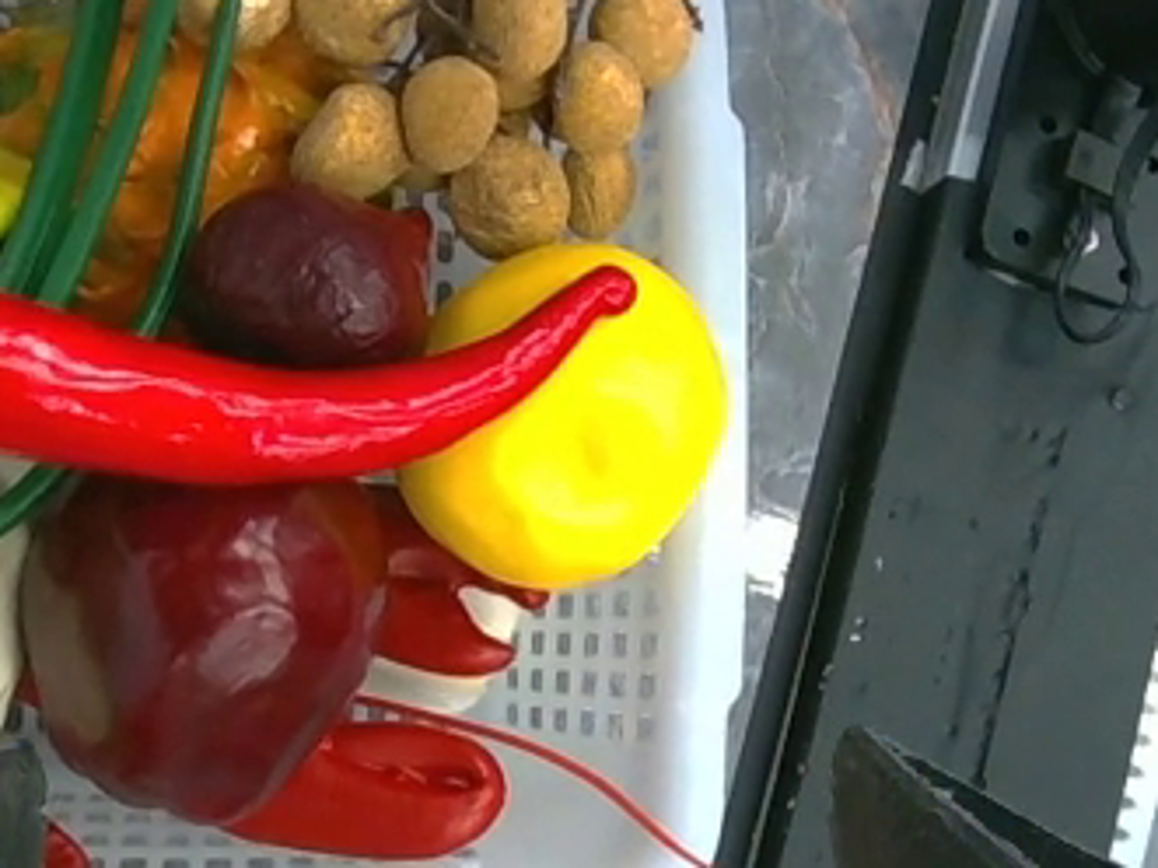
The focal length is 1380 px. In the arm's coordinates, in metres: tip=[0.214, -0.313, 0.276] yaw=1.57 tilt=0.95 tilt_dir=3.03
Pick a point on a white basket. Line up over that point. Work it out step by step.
White basket: at (680, 736)
Going straight down, the gripper lands at: (335, 733)
Error right in the picture ≈ 0.082 m
Error up in the picture ≈ -0.002 m
Picture right, in the arm's axes = (cos(yaw), sin(yaw)) = (cos(1.57), sin(1.57)) = (0.001, 1.000)
Picture up, in the arm's axes = (-sin(yaw), cos(yaw)) = (-1.000, 0.001)
Move = error right × picture right + error up × picture up = 0.082 × (0.001, 1.000) + (-0.002) × (-1.000, 0.001) = (0.002, 0.082) m
Target = tip + move = (0.214, -0.313) + (0.002, 0.082) = (0.216, -0.231) m
Length of the move = √(0.002² + 0.082²) = 0.082 m
Already lined up (within 0.02 m)? 0.082 ≥ 0.02, so no
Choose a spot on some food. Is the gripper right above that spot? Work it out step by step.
Food: at (201, 649)
Going straight down, the gripper lands at: (335, 733)
Error right in the picture ≈ -0.028 m
Error up in the picture ≈ 0.017 m
Picture right, in the arm's axes = (cos(yaw), sin(yaw)) = (cos(1.57), sin(1.57)) = (0.001, 1.000)
Picture up, in the arm's axes = (-sin(yaw), cos(yaw)) = (-1.000, 0.001)
Move = error right × picture right + error up × picture up = -0.028 × (0.001, 1.000) + 0.017 × (-1.000, 0.001) = (-0.017, -0.028) m
Target = tip + move = (0.214, -0.313) + (-0.017, -0.028) = (0.197, -0.341) m
Length of the move = √((-0.017)² + (-0.028)²) = 0.033 m
Lined up (within 0.02 m)? 0.033 ≥ 0.02, so no
